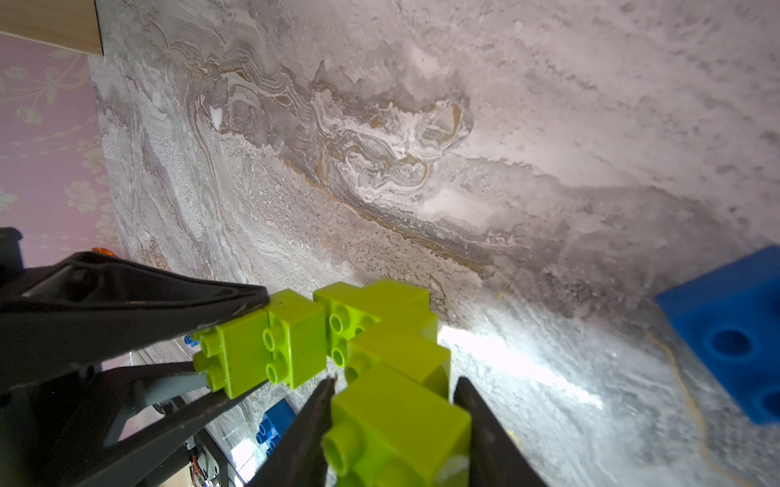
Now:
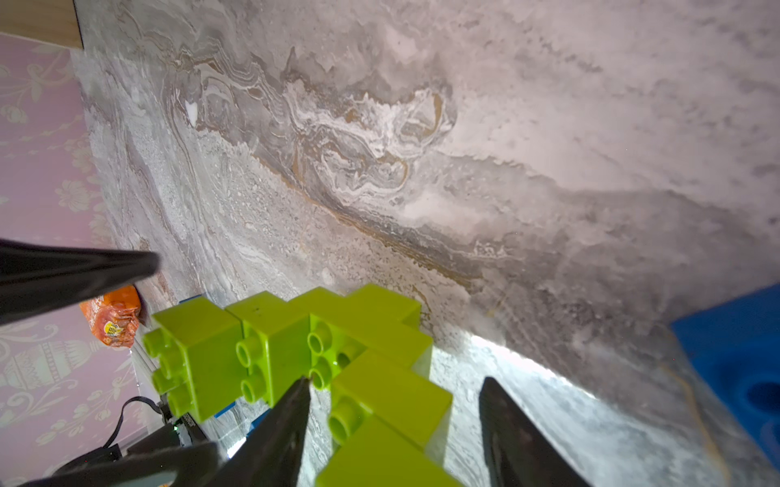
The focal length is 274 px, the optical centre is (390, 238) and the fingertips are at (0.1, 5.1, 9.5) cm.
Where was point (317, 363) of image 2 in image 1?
[338, 343]
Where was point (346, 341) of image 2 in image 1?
[363, 319]
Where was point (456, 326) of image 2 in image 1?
[469, 309]
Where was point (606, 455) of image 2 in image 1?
[602, 417]
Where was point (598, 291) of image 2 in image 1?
[594, 272]
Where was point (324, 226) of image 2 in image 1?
[345, 222]
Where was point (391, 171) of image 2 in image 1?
[411, 171]
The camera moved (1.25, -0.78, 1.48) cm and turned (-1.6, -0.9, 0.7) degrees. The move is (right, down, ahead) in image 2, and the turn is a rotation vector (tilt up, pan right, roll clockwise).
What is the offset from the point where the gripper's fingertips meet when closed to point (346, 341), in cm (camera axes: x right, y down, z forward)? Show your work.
In image 1: (363, 319)
Lens distortion: small
Corrected for the turn = (363, 319) rotated by (1.6, 0.9, -0.7) degrees = (368, 311)
Shift in y = 311 − 341 = -30 px
Pixels from centre = 311 − 238 = 73 px
Depth = (focal length × move down − pixels from centre × move ahead) / shift = (274 × (-0.78) − 73 × 1.48) / (-30) = (-213.72 − 108.04) / (-30) = -321.76 / (-30) = 10.7 cm
Right of the camera ≈ -1.7 cm
Down from the camera ≈ 3.8 cm
Offset = (right, down, depth) − fingertips = (-1.7, 3.8, 10.7) − (0.1, 5.1, 9.5) = (-1.8, -1.3, 1.2) cm
Between the fingers? no
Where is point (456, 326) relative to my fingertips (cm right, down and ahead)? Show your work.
In image 1: (469, 309)
Lens distortion: small
Corrected for the turn = (469, 309) rotated by (1.6, 0.9, -0.7) degrees = (474, 300)
Shift in y = 300 − 326 = -26 px
Pixels from centre = 300 − 238 = 62 px
Depth = (focal length × move down − pixels from centre × move ahead) / shift = (274 × (-0.78) − 62 × 1.48) / (-26) = (-213.72 − 91.76) / (-26) = -305.48 / (-26) = 11.7 cm
Right of the camera ≈ 2.8 cm
Down from the camera ≈ 3.5 cm
Offset = (right, down, depth) − fingertips = (2.8, 3.5, 11.7) − (0.1, 5.1, 9.5) = (2.7, -1.6, 2.2) cm
Between the fingers? no
